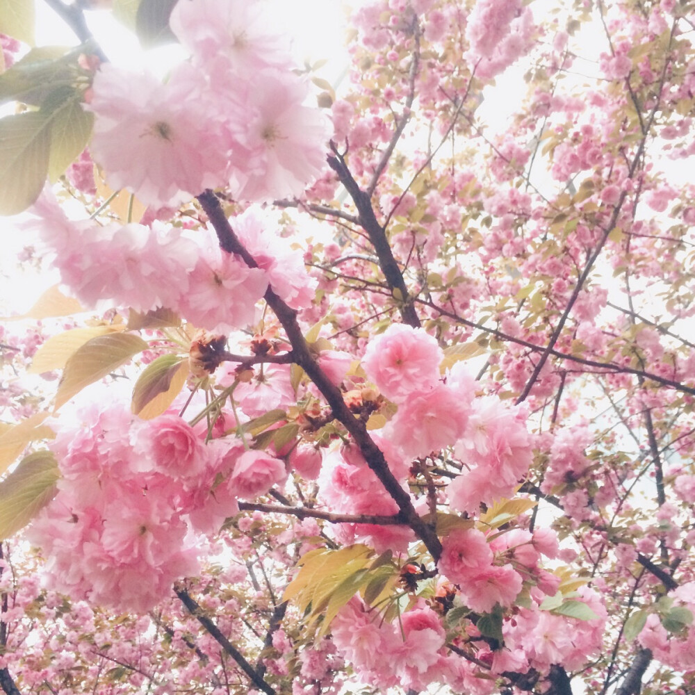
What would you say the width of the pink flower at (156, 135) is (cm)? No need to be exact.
Roughly 5 cm.
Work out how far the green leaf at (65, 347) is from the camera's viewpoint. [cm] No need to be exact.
It's about 28 cm away.
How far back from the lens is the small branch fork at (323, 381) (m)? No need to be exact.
Estimated at 0.28 m.
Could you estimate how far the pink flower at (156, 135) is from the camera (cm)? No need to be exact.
About 21 cm.
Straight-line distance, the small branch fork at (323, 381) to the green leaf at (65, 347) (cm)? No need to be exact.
My estimate is 11 cm.
